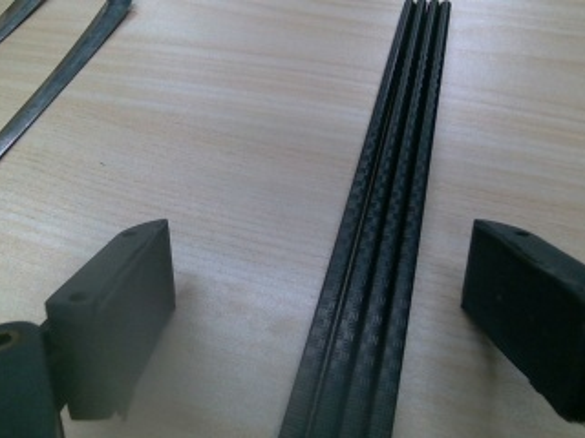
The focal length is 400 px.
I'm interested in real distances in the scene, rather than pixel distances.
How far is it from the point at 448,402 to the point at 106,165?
4.68 inches

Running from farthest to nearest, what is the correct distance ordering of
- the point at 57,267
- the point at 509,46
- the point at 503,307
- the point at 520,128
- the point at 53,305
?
the point at 509,46
the point at 520,128
the point at 57,267
the point at 503,307
the point at 53,305

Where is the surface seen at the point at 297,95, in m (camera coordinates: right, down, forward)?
(0.002, -0.044, 0.142)

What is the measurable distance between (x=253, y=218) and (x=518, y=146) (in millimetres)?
90

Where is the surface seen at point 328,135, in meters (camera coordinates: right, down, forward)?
(0.012, -0.028, 0.133)

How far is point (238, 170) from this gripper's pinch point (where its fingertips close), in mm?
34

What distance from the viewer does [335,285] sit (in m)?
0.107

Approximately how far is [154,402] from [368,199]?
7.9 cm

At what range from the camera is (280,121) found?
0.136 metres

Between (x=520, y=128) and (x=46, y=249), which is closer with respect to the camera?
(x=46, y=249)

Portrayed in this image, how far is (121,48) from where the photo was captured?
15.4 cm

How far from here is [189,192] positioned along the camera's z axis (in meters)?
0.122

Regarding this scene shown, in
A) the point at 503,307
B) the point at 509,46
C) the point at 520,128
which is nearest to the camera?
the point at 503,307

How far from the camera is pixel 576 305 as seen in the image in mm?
62

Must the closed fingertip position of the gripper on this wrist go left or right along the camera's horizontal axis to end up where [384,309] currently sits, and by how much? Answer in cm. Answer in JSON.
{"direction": "right", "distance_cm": 1.8}

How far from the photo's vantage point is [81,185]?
0.403 ft

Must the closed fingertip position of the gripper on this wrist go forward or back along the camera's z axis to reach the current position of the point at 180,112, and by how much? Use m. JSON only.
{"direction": "forward", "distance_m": 0.025}

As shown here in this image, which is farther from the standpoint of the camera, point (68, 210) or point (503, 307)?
point (68, 210)

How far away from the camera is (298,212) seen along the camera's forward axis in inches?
4.68

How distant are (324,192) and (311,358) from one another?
0.049 meters

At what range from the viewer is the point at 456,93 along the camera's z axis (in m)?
0.143

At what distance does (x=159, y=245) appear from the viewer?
7.7cm

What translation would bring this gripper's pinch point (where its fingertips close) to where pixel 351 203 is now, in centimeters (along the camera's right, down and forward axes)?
(1.2, -1.1, 0.7)

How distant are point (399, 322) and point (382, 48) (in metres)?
0.107

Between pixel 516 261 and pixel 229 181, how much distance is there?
0.266 ft

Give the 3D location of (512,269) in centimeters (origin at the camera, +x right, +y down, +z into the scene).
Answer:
(4.2, 1.0, 7.6)

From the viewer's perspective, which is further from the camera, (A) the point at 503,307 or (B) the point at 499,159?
(B) the point at 499,159
